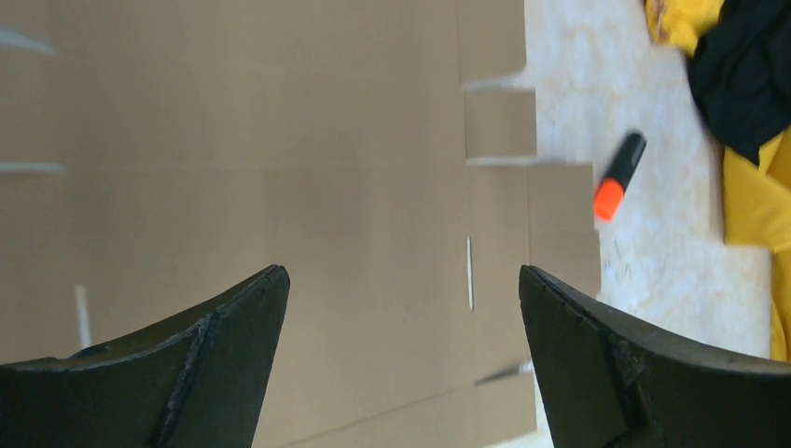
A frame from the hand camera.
Query: Along the line the hand is pointing, how far ahead of the fingertips does the orange-and-black marker lie?
(A) 20 centimeters (B) 33 centimeters
Result: A
Query: If we only count the gripper's forward direction, how far is the cardboard at <268, 128> from the fingertips?
(A) 33 centimeters (B) 54 centimeters (C) 21 centimeters (D) 13 centimeters
Result: D
Query: The orange-and-black marker, left or right of the fingertips, and how much?
(A) 20 centimeters to the right (B) 20 centimeters to the left
Result: A
Query: The cardboard at <268, 128>: left or right of the hand?
(A) left (B) right
Result: A
